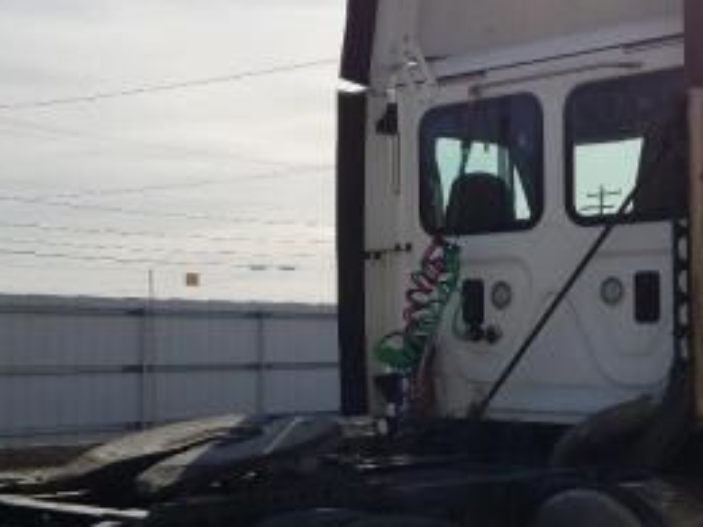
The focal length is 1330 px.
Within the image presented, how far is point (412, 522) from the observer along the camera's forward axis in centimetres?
401

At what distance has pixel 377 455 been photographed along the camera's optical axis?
5890mm

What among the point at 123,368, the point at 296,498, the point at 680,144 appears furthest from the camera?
the point at 123,368

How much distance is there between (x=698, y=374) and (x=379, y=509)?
4.77 feet

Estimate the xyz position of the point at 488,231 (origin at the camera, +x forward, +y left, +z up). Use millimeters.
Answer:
(6292, -650, 154)

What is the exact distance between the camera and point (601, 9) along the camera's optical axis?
5972 mm

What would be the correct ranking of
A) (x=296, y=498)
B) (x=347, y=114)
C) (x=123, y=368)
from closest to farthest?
(x=296, y=498) < (x=347, y=114) < (x=123, y=368)

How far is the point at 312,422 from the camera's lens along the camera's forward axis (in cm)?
497

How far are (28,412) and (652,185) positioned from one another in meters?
15.3

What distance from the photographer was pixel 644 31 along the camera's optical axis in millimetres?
5741

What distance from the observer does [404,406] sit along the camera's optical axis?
6.32 m

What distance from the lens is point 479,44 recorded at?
645cm

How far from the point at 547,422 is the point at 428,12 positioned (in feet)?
7.07

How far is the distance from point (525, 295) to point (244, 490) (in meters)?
1.97

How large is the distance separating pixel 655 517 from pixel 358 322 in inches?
92.2

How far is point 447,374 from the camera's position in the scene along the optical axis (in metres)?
6.39

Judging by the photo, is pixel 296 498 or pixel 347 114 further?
pixel 347 114

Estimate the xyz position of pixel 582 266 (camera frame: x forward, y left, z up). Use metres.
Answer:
(5.82, -1.02, -0.01)

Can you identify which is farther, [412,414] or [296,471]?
[412,414]

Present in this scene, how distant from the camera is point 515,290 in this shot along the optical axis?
6.12m

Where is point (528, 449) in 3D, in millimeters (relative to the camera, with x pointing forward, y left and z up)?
(6103, -820, -864)

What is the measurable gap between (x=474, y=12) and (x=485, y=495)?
2635 mm

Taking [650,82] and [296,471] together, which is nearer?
[296,471]
